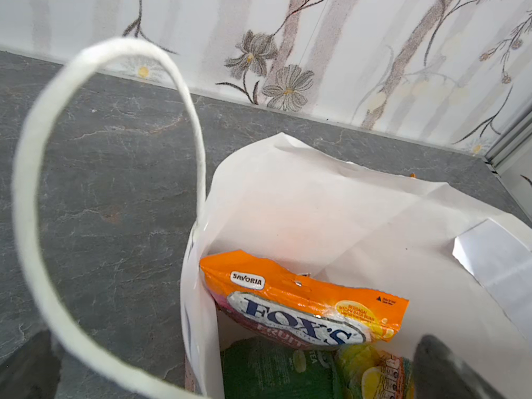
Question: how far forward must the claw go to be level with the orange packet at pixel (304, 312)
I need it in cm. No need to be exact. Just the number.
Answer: 9

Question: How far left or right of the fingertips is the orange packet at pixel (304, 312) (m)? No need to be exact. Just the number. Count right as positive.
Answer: +0.04

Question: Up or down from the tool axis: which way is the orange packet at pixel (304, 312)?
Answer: down

